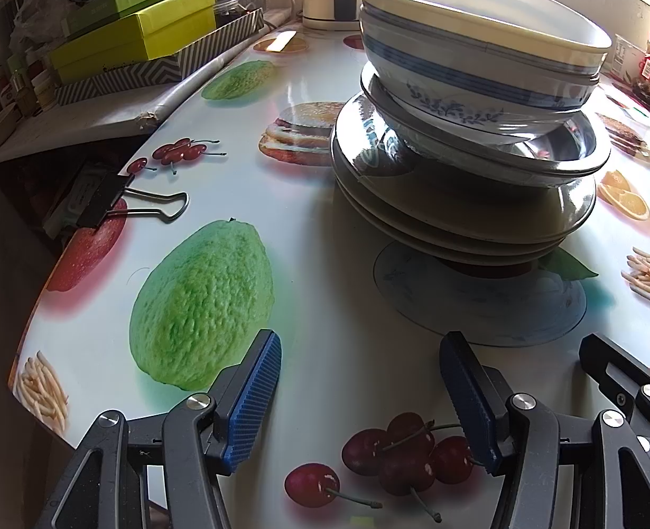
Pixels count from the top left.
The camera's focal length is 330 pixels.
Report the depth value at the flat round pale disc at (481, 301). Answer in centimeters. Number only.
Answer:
13.2
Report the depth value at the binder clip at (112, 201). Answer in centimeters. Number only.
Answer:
19.1
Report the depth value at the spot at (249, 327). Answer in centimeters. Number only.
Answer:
13.5
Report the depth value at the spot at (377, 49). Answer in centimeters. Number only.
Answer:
9.9
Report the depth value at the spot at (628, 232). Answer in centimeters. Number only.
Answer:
14.4
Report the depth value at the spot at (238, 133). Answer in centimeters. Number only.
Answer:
22.0
